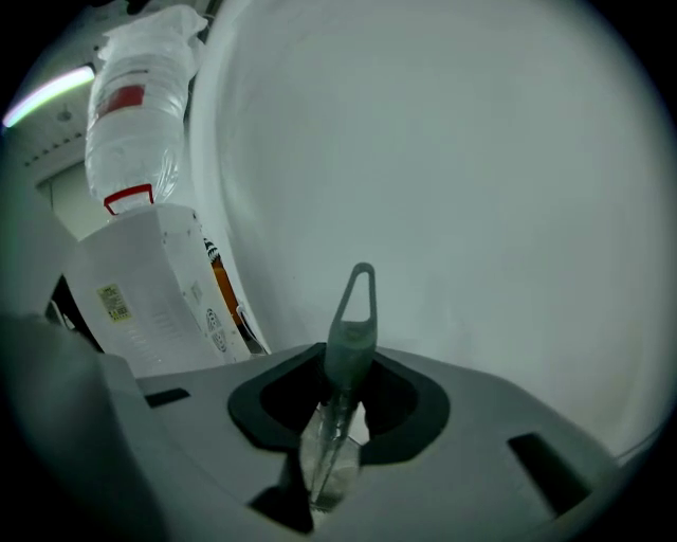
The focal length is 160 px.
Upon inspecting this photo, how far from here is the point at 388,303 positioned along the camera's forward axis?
0.386 ft

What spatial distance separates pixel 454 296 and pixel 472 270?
0.020 m

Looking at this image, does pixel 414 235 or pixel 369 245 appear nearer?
pixel 414 235

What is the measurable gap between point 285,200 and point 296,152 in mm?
53

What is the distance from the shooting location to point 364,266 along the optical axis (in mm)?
121

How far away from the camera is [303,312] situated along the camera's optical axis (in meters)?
0.227

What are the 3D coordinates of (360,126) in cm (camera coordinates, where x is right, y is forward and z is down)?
(1.3, 8.4, -9.2)

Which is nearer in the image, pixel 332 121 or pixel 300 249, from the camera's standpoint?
pixel 332 121

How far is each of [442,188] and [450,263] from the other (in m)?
0.040

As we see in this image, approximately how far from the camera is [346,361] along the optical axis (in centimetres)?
8.2

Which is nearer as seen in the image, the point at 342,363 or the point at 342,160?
the point at 342,363

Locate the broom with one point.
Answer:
(350, 324)

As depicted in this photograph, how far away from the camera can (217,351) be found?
280 millimetres

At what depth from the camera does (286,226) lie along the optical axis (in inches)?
7.02

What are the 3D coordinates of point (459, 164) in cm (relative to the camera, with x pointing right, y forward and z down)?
(5.8, 6.0, -5.1)

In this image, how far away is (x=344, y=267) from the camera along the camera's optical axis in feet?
0.453

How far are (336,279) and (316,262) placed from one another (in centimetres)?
2.9

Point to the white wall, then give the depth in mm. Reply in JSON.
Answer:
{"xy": [475, 191], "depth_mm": 59}

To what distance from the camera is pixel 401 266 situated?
101 millimetres
